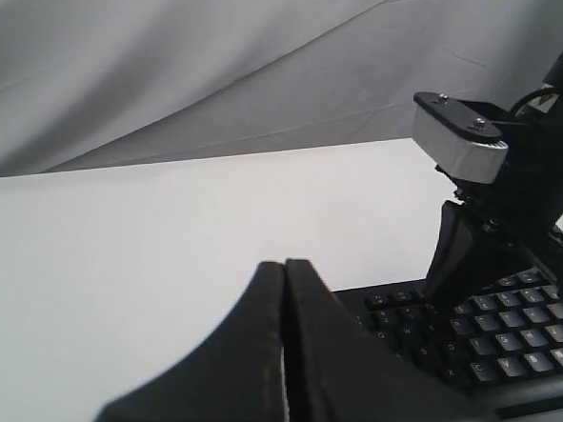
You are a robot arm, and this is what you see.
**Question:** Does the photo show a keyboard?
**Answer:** yes

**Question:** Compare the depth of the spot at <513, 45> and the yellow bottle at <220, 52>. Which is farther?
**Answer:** There isn't a yellow bottle in this view.

